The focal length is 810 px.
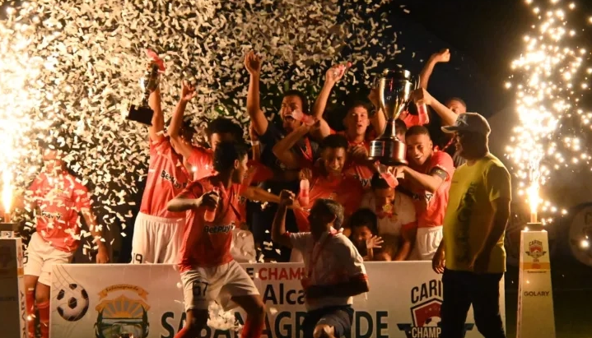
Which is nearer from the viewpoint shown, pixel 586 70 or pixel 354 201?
pixel 354 201

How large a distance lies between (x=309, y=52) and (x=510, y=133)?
11.9 ft

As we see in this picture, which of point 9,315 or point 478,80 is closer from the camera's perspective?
point 9,315

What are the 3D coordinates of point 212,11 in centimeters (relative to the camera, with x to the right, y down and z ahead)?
(-88, -168, 862)

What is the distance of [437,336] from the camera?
7.43 m

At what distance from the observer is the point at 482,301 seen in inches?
254

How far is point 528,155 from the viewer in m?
7.72

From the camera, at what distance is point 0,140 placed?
311 inches

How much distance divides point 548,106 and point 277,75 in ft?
9.55

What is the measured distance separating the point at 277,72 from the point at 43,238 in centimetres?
332

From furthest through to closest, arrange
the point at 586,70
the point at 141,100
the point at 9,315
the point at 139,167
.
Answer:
the point at 586,70, the point at 139,167, the point at 141,100, the point at 9,315

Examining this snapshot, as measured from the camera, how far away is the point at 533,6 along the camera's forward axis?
34.4 ft

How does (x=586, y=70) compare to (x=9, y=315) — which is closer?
(x=9, y=315)

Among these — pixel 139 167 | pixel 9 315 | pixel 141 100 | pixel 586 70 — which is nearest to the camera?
pixel 9 315

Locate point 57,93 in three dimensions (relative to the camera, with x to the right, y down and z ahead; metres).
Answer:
(-2.48, -0.79, 8.40)

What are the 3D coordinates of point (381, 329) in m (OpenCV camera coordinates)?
(0.79, 1.48, 7.44)

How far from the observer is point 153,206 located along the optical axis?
26.7ft

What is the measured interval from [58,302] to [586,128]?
931cm

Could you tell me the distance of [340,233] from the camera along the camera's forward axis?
6.87 metres

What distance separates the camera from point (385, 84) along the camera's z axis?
7.44 meters

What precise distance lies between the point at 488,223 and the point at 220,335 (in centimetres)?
266

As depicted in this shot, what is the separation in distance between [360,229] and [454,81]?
13.6 ft

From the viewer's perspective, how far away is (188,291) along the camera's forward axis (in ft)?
22.6
